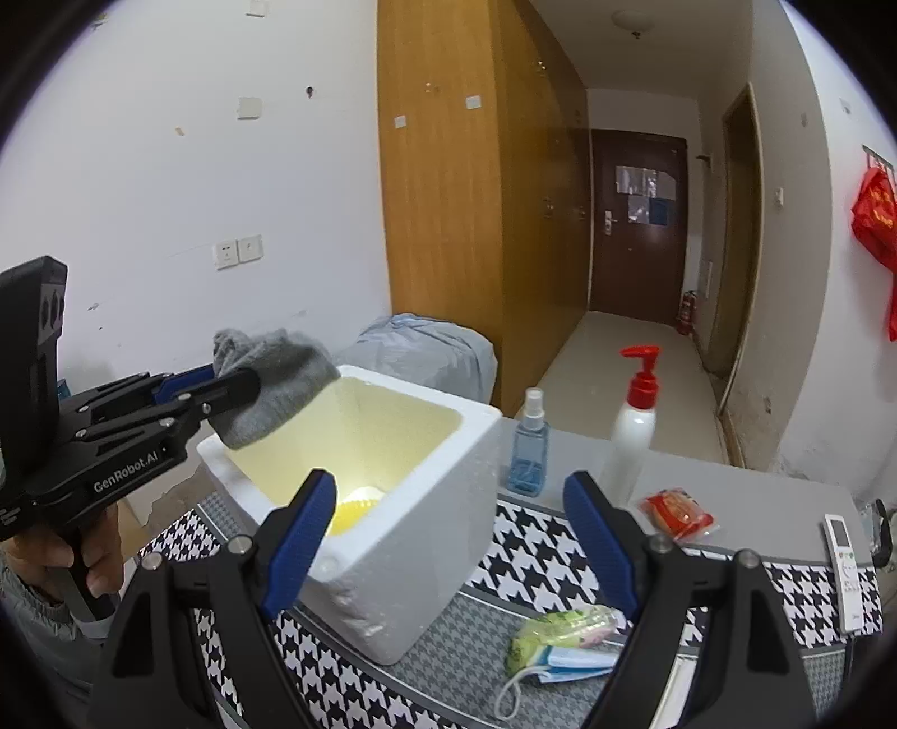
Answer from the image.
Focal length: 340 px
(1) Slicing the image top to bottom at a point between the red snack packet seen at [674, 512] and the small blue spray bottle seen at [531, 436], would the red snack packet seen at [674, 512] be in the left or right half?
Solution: right
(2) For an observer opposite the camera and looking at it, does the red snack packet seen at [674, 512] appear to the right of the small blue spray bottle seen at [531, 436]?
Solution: no
